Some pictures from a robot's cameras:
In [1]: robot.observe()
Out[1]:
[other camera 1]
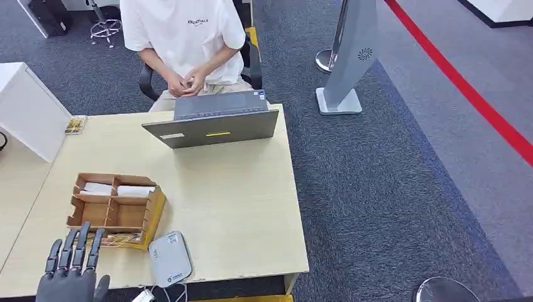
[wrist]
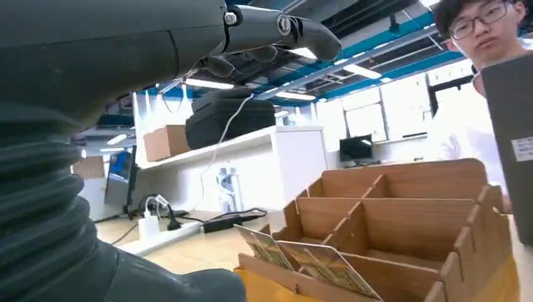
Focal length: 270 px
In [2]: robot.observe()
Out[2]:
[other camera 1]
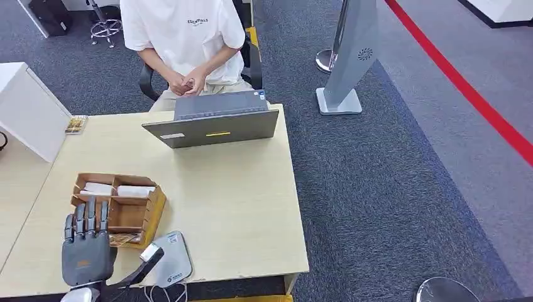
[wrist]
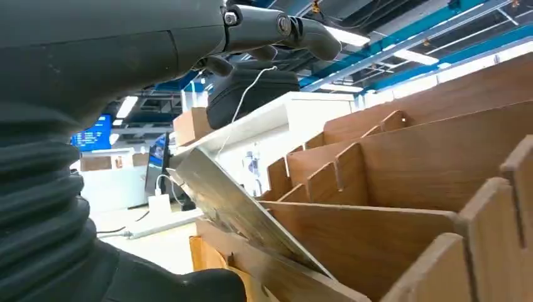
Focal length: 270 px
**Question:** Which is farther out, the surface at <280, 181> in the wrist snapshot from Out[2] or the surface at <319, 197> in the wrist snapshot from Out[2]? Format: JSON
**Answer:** {"estimate": "surface at <280, 181> in the wrist snapshot from Out[2]"}

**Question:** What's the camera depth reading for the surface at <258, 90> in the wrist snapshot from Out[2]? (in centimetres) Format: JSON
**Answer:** {"estimate_cm": 69.2}

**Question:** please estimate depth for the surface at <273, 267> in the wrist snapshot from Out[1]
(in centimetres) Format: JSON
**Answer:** {"estimate_cm": 26.1}

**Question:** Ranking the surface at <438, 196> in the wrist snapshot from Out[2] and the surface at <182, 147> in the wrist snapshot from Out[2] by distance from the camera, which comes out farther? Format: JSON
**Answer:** {"estimate": "surface at <182, 147> in the wrist snapshot from Out[2]"}

